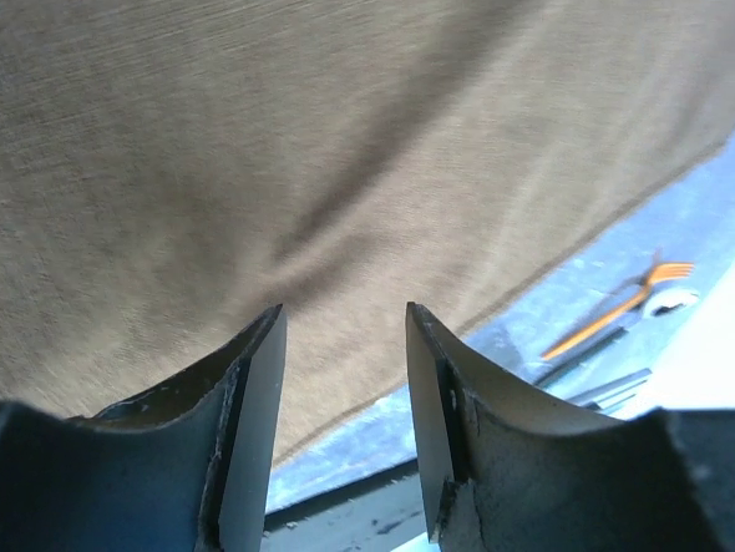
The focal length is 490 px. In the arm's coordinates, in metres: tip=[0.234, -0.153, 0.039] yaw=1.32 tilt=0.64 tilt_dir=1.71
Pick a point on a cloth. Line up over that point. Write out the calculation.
Cloth: at (194, 141)
Spot straight below the gripper: (296, 267)
Error right in the picture ~ -0.026 m
Error up in the picture ~ 0.054 m
Picture right, in the arm's axes = (cos(yaw), sin(yaw)) = (cos(1.32), sin(1.32)) = (0.248, 0.969)
Picture up, in the arm's axes = (-sin(yaw), cos(yaw)) = (-0.969, 0.248)
Move = error right * picture right + error up * picture up = -0.026 * (0.248, 0.969) + 0.054 * (-0.969, 0.248) = (-0.059, -0.012) m
Goal = tip + move = (0.234, -0.153) + (-0.059, -0.012) = (0.175, -0.165) m
Length of the move = sqrt((-0.059)**2 + (-0.012)**2) = 0.060 m
Lined up already (within 0.02 m)? 0.060 >= 0.02, so no
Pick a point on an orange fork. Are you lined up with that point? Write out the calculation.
Orange fork: at (664, 272)
Spot straight below the gripper: (296, 267)
Error right in the picture ~ 0.363 m
Error up in the picture ~ -0.170 m
Picture right, in the arm's axes = (cos(yaw), sin(yaw)) = (cos(1.32), sin(1.32)) = (0.248, 0.969)
Picture up, in the arm's axes = (-sin(yaw), cos(yaw)) = (-0.969, 0.248)
Move = error right * picture right + error up * picture up = 0.363 * (0.248, 0.969) + (-0.170) * (-0.969, 0.248) = (0.255, 0.310) m
Goal = tip + move = (0.234, -0.153) + (0.255, 0.310) = (0.489, 0.157) m
Length of the move = sqrt(0.255**2 + 0.310**2) = 0.401 m
Lined up (within 0.02 m)? 0.401 >= 0.02, so no
